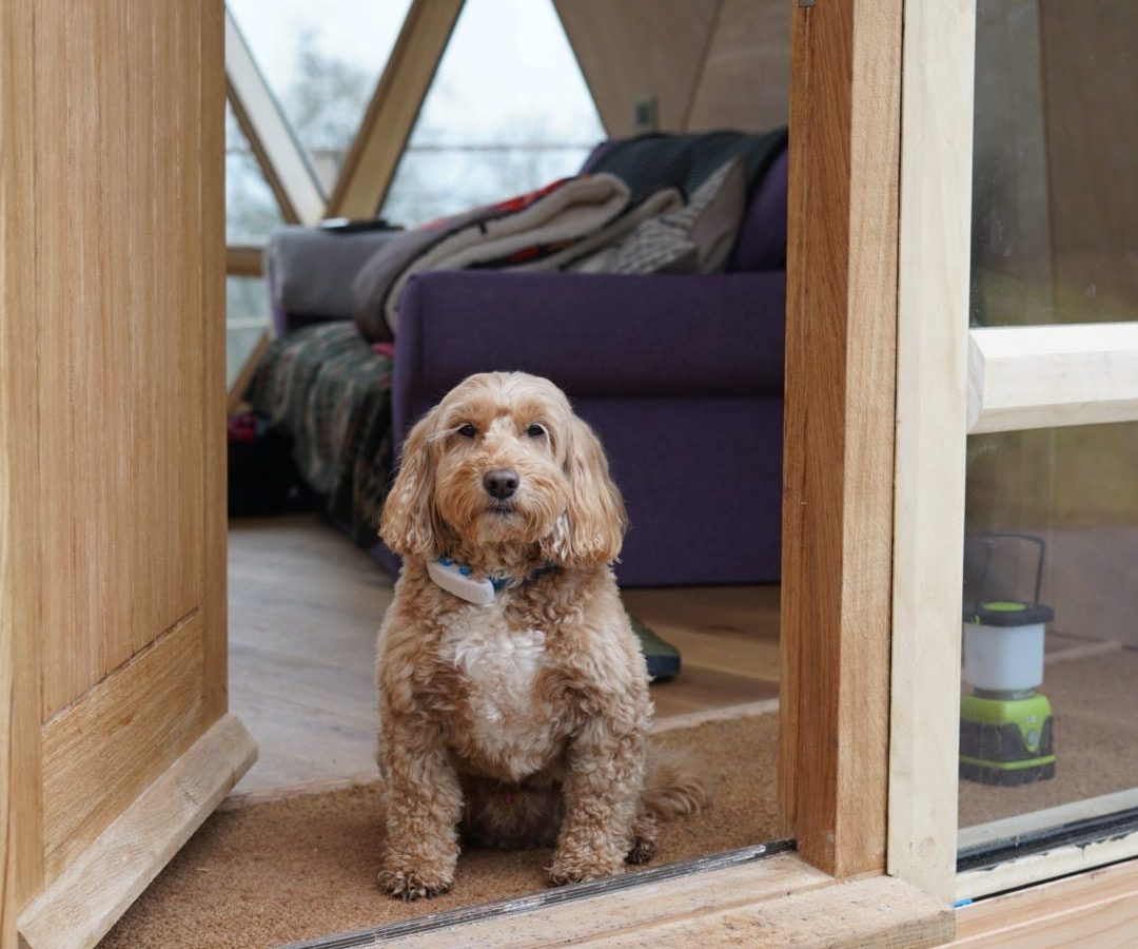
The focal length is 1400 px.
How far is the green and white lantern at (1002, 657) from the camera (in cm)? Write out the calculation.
Edges: (1008, 531), (1006, 785)
Real size: about 29.4 cm
Size in the image = sqrt((1008 - 1006)^2 + (785 - 531)^2) = 254 px
Depth = focal length * real size / size in the image = 1400 * 29.4 / 254 = 162.0 cm
